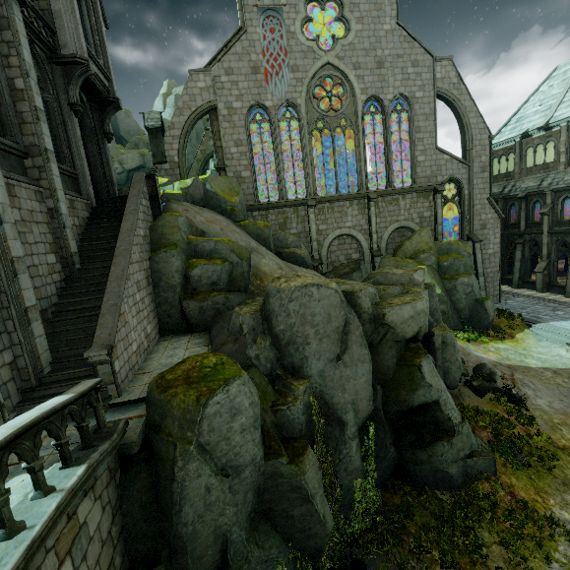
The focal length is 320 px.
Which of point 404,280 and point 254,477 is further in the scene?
point 404,280

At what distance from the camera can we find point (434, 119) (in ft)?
83.0

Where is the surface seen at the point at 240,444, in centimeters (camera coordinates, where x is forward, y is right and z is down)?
(713, -102, 367)

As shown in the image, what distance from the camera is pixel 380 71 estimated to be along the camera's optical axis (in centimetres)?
2402

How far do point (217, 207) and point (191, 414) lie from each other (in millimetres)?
15514

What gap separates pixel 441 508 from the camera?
10.4m

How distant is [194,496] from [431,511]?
8.56 m

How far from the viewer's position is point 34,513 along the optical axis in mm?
3941

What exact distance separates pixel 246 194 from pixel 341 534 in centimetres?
2052

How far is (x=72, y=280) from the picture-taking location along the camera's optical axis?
10.8 metres

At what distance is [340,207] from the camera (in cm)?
2467

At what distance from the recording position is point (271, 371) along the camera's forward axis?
953cm

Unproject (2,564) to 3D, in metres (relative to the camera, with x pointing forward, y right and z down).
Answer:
(3.24, -3.02, 2.99)

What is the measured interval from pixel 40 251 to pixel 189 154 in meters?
34.4

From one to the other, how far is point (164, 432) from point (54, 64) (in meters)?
15.2

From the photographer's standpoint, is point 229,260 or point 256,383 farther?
point 229,260

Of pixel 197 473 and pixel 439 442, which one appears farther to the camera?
pixel 439 442

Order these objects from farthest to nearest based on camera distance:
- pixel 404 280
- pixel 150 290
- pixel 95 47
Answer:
pixel 95 47 → pixel 404 280 → pixel 150 290

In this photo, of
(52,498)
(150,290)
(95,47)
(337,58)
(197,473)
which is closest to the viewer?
(52,498)

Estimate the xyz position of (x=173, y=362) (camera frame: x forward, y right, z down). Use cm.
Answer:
(1006, -360, 253)

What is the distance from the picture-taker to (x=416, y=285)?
14009mm

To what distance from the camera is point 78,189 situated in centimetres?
1356

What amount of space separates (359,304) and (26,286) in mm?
9637
